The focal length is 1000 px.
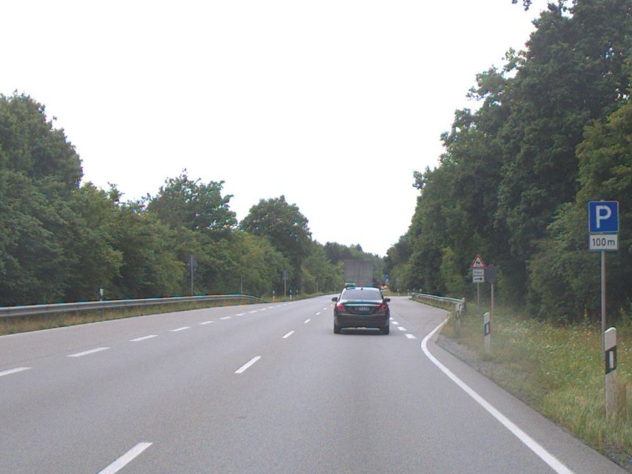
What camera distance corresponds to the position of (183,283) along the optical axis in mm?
75532

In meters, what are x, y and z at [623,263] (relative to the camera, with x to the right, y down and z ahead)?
(10.55, 0.86, 33.70)

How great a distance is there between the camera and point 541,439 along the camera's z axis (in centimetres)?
992

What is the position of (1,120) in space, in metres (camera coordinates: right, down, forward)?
(-13.76, -4.84, 44.77)

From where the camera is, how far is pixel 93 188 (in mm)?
53028

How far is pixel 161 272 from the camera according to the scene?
63470mm

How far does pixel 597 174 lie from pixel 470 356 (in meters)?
14.1

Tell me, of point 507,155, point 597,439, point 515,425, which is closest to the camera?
point 597,439

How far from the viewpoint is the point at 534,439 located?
32.6 ft

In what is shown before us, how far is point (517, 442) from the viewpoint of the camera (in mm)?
9711

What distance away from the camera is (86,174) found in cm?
5152

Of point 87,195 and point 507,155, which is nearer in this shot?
point 507,155

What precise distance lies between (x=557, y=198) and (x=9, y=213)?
23.7 metres

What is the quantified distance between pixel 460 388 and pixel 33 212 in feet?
108

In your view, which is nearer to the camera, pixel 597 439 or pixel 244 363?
pixel 597 439

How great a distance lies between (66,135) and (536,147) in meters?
23.4

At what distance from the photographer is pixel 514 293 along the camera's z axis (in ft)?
184

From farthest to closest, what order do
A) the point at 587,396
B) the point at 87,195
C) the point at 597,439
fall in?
the point at 87,195
the point at 587,396
the point at 597,439

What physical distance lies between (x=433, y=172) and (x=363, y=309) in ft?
158

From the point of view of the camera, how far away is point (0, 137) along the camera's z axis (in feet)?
146

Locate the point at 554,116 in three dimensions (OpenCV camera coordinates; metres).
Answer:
(10.79, -5.19, 44.79)

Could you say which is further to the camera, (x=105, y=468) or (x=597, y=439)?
(x=597, y=439)

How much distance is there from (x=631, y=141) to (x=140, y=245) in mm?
35554
